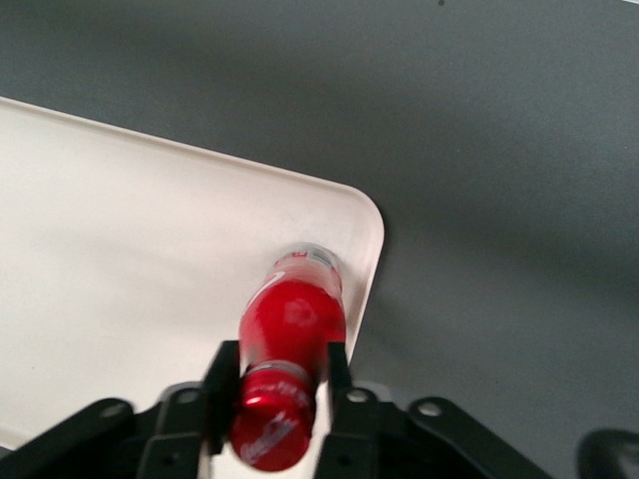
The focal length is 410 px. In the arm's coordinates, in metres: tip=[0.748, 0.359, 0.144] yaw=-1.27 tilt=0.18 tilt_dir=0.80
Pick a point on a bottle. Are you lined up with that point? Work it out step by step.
Bottle: pixel (288, 325)
Spot straight below the gripper: (276, 364)
Gap right in the image ≈ 0.004 m
Gap up in the image ≈ 0.014 m
Image right, in the arm's axes = (cos(yaw), sin(yaw)) = (cos(-1.27), sin(-1.27)) = (0.296, -0.955)
Image up, in the arm's axes = (-sin(yaw), cos(yaw)) = (0.955, 0.296)
Move = gap right × image right + gap up × image up = 0.004 × (0.296, -0.955) + 0.014 × (0.955, 0.296) = (0.015, 0.000) m
New position = tip + move = (0.748, 0.359) + (0.015, 0.000) = (0.763, 0.359) m
Length of the move = √(0.015² + 0.000²) = 0.015 m
Lined up (within 0.02 m)? 0.015 < 0.02, so yes
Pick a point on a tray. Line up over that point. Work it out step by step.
Tray: pixel (85, 276)
Spot straight below the gripper: (276, 364)
Gap right in the image ≈ -0.174 m
Gap up in the image ≈ 0.019 m
Image right, in the arm's axes = (cos(yaw), sin(yaw)) = (cos(-1.27), sin(-1.27)) = (0.296, -0.955)
Image up, in the arm's axes = (-sin(yaw), cos(yaw)) = (0.955, 0.296)
Move = gap right × image right + gap up × image up = -0.174 × (0.296, -0.955) + 0.019 × (0.955, 0.296) = (-0.033, 0.172) m
New position = tip + move = (0.748, 0.359) + (-0.033, 0.172) = (0.715, 0.531) m
Length of the move = √((-0.033)² + 0.172²) = 0.175 m
Lined up before moving (within 0.02 m)? 0.175 ≥ 0.02, so no
